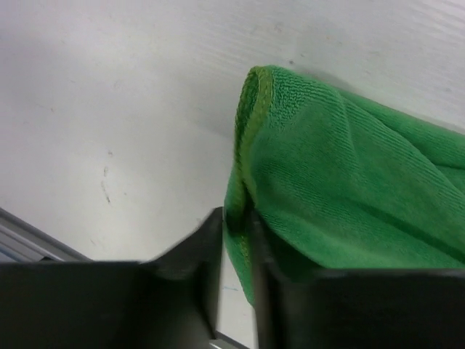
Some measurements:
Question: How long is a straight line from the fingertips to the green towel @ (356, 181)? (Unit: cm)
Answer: About 6.4cm

